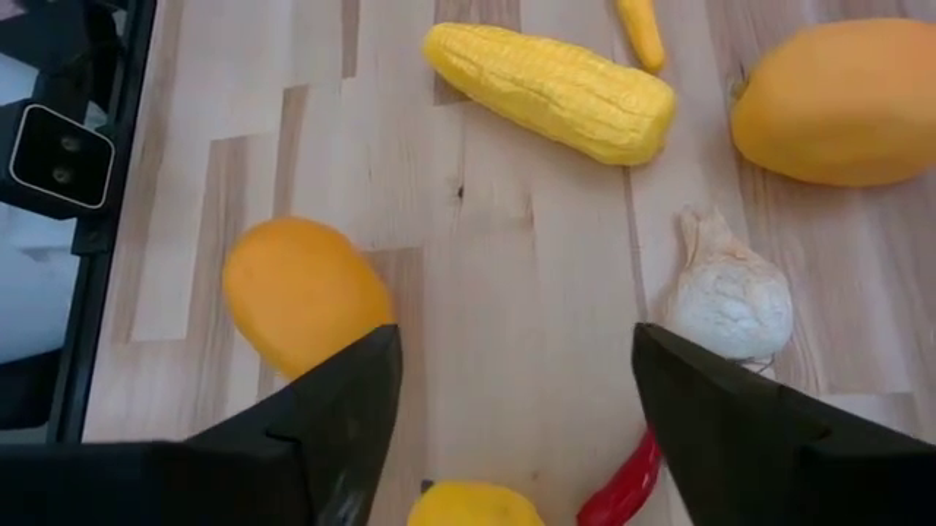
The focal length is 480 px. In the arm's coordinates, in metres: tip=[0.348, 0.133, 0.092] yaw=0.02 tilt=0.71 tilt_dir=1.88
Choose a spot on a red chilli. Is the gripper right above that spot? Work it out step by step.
Red chilli: at (626, 482)
Where the gripper would land: (554, 379)
Offset right in the picture ≈ 0.025 m
Offset up in the picture ≈ -0.038 m
Picture right, in the arm's axes = (cos(yaw), sin(yaw)) = (cos(0.02), sin(0.02)) = (1.000, 0.020)
Picture up, in the arm's axes = (-sin(yaw), cos(yaw)) = (-0.020, 1.000)
Move = offset right × picture right + offset up × picture up = 0.025 × (1.000, 0.020) + (-0.038) × (-0.020, 1.000) = (0.026, -0.037) m
Target = tip + move = (0.348, 0.133) + (0.026, -0.037) = (0.374, 0.096) m
Length of the move = √(0.026² + (-0.037)²) = 0.045 m
Lined up (within 0.02 m)? 0.045 ≥ 0.02, so no
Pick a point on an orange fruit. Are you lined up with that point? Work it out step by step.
Orange fruit: at (300, 290)
Where the gripper would land: (554, 379)
Offset right in the picture ≈ -0.085 m
Offset up in the picture ≈ 0.029 m
Picture right, in the arm's axes = (cos(yaw), sin(yaw)) = (cos(0.02), sin(0.02)) = (1.000, 0.020)
Picture up, in the arm's axes = (-sin(yaw), cos(yaw)) = (-0.020, 1.000)
Move = offset right × picture right + offset up × picture up = -0.085 × (1.000, 0.020) + 0.029 × (-0.020, 1.000) = (-0.086, 0.027) m
Target = tip + move = (0.348, 0.133) + (-0.086, 0.027) = (0.262, 0.160) m
Length of the move = √((-0.086)² + 0.027²) = 0.090 m
Lined up (within 0.02 m)? 0.090 ≥ 0.02, so no
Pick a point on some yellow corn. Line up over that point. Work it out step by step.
Yellow corn: at (556, 91)
Where the gripper would land: (554, 379)
Offset right in the picture ≈ 0.010 m
Offset up in the picture ≈ 0.110 m
Picture right, in the arm's axes = (cos(yaw), sin(yaw)) = (cos(0.02), sin(0.02)) = (1.000, 0.020)
Picture up, in the arm's axes = (-sin(yaw), cos(yaw)) = (-0.020, 1.000)
Move = offset right × picture right + offset up × picture up = 0.010 × (1.000, 0.020) + 0.110 × (-0.020, 1.000) = (0.008, 0.110) m
Target = tip + move = (0.348, 0.133) + (0.008, 0.110) = (0.356, 0.243) m
Length of the move = √(0.008² + 0.110²) = 0.110 m
Lined up to begin with (within 0.02 m)? 0.110 ≥ 0.02, so no
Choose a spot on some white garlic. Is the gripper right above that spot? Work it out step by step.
White garlic: at (731, 298)
Where the gripper would land: (554, 379)
Offset right in the picture ≈ 0.061 m
Offset up in the picture ≈ 0.022 m
Picture right, in the arm's axes = (cos(yaw), sin(yaw)) = (cos(0.02), sin(0.02)) = (1.000, 0.020)
Picture up, in the arm's axes = (-sin(yaw), cos(yaw)) = (-0.020, 1.000)
Move = offset right × picture right + offset up × picture up = 0.061 × (1.000, 0.020) + 0.022 × (-0.020, 1.000) = (0.061, 0.023) m
Target = tip + move = (0.348, 0.133) + (0.061, 0.023) = (0.409, 0.156) m
Length of the move = √(0.061² + 0.023²) = 0.065 m
Lined up (within 0.02 m)? 0.065 ≥ 0.02, so no
